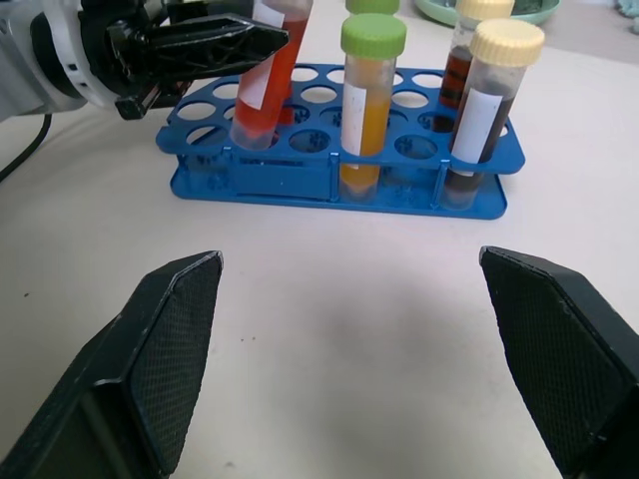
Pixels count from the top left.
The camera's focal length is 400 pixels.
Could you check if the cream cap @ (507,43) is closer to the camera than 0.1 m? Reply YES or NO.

NO

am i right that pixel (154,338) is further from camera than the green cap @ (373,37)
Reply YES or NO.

NO

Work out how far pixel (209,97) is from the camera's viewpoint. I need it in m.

About 0.290 m

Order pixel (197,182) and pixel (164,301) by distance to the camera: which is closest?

Pixel (164,301)

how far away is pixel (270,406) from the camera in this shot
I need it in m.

About 0.186 m

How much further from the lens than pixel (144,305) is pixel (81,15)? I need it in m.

About 0.123 m

